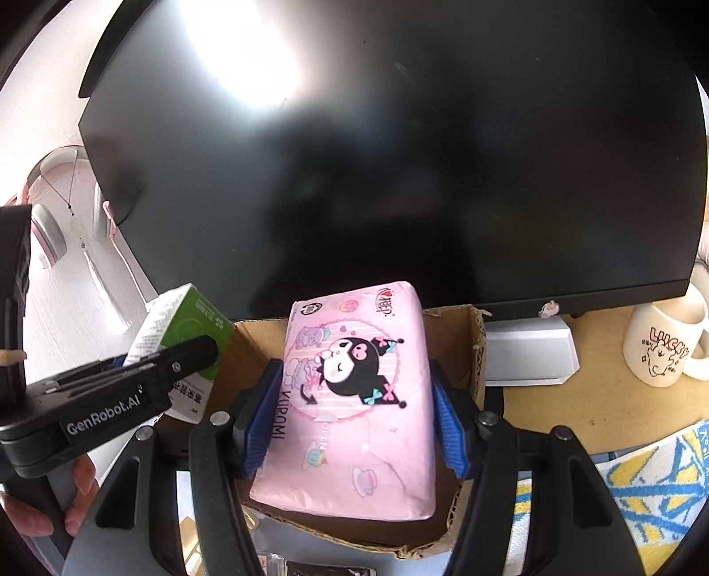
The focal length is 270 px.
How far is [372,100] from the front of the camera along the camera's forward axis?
12.0 cm

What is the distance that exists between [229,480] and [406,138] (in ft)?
0.538

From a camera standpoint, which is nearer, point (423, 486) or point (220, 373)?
point (423, 486)

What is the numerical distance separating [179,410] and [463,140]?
21.4 centimetres

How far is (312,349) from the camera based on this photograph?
11.4 centimetres

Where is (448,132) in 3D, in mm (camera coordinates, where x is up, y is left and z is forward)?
(86, -51, 120)

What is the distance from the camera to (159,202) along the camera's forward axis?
0.683ft

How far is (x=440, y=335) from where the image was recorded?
0.196 m

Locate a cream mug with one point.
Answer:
(665, 341)

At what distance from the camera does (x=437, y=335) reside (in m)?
0.198

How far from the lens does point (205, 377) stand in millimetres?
142

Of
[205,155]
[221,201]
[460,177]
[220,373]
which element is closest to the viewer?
[460,177]

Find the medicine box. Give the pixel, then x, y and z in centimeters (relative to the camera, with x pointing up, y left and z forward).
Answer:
(186, 319), at (-1.5, 10.0, 14.2)

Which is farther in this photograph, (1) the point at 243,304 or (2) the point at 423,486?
(1) the point at 243,304

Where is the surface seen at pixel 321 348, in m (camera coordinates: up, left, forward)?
(-0.022, 0.013, 0.113)

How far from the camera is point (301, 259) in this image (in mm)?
205

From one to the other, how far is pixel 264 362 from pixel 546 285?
0.283 metres

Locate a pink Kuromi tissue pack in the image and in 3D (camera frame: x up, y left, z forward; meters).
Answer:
(359, 390), at (-0.034, -0.002, 0.094)

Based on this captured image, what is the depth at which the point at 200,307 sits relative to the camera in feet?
0.501

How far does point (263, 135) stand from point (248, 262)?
11.1 cm
